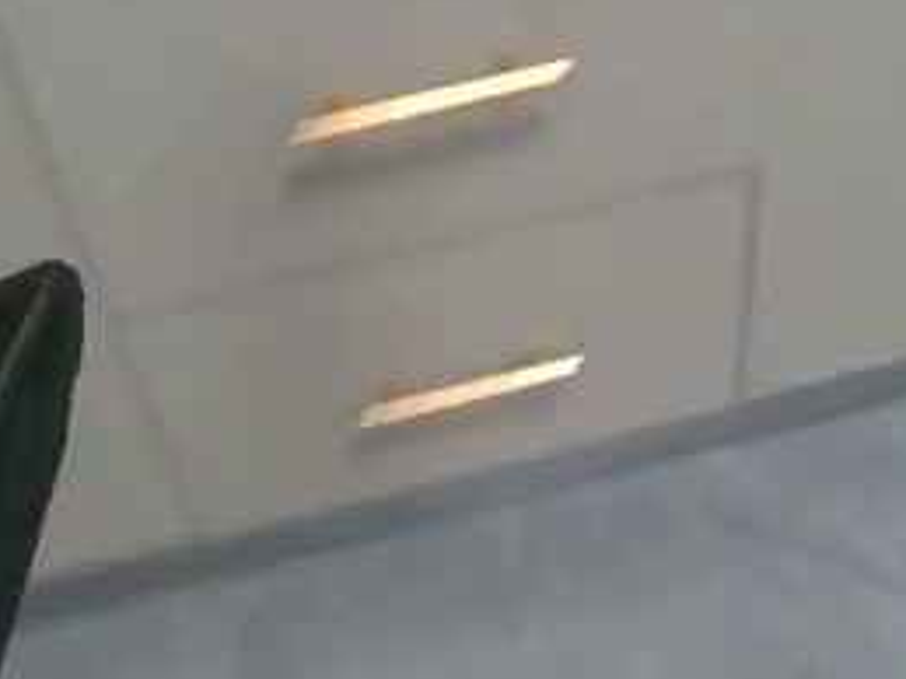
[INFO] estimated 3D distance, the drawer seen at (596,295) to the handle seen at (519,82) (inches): 7.6
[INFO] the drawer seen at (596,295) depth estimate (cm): 78.7
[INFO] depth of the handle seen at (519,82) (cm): 64.9
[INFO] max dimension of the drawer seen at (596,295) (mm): 410
